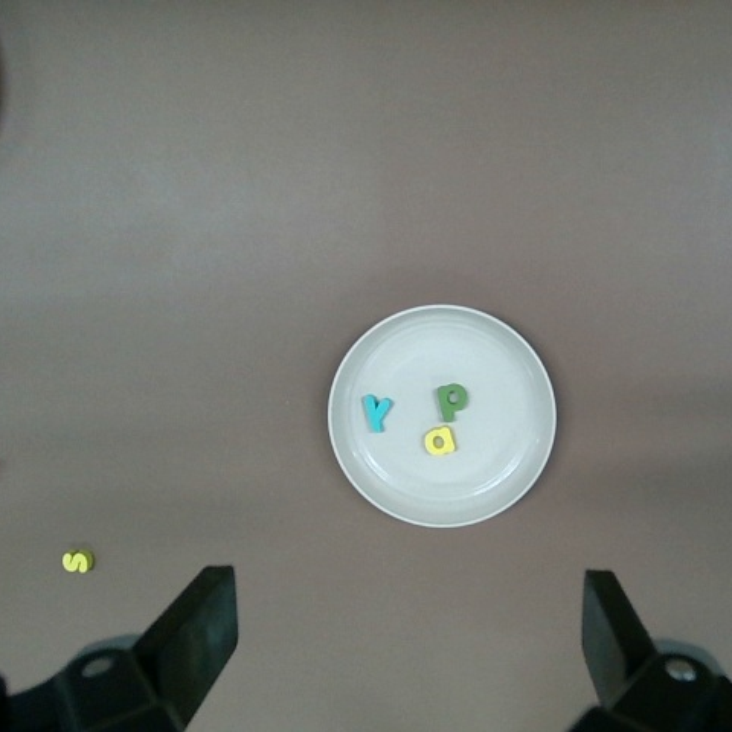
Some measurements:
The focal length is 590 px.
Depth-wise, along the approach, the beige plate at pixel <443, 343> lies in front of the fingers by 363 mm.
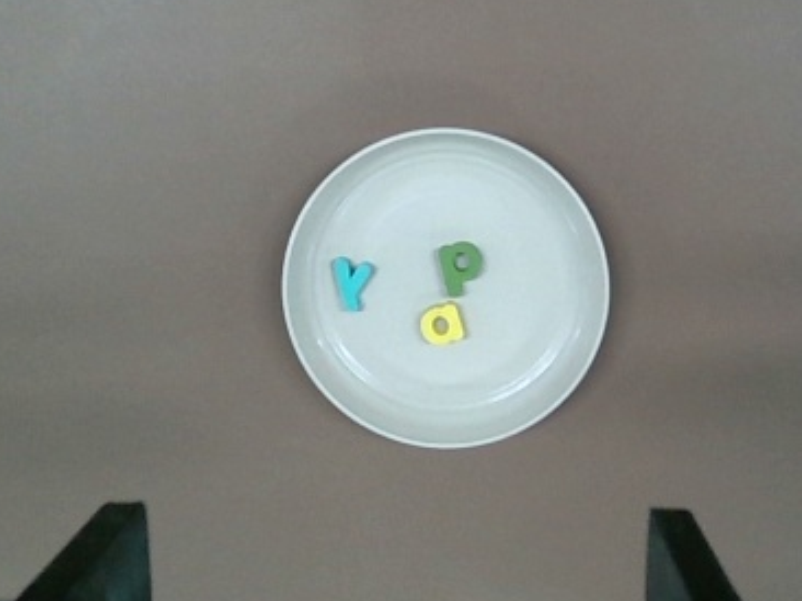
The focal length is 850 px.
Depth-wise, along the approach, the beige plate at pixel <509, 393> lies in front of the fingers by 362 mm.
